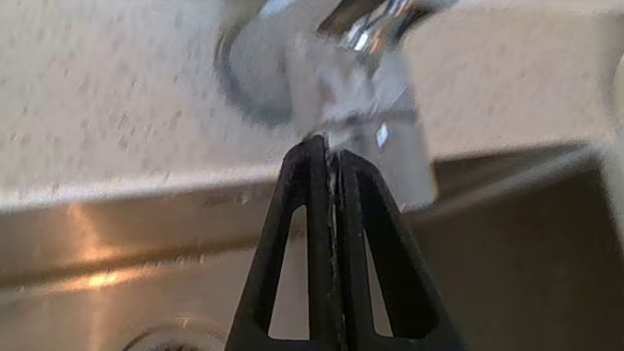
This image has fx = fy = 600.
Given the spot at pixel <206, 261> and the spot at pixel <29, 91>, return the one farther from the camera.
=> The spot at pixel <206, 261>.
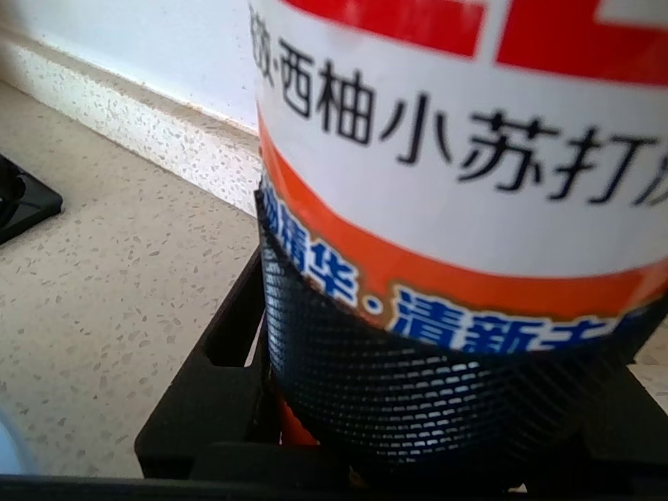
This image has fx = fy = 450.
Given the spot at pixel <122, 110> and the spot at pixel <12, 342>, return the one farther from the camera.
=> The spot at pixel <122, 110>.
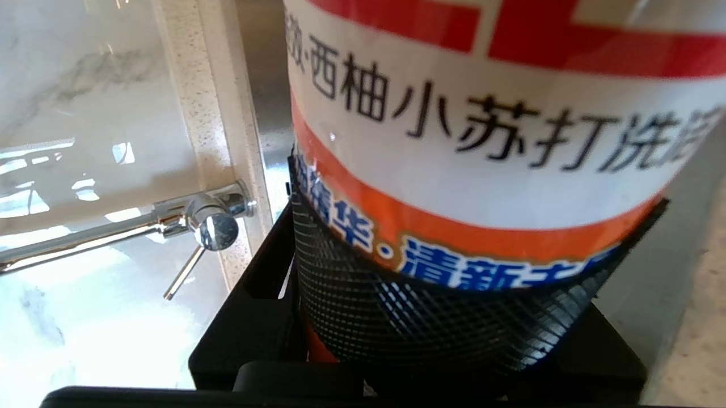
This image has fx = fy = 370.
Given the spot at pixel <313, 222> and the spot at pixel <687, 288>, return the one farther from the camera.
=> The spot at pixel <687, 288>.
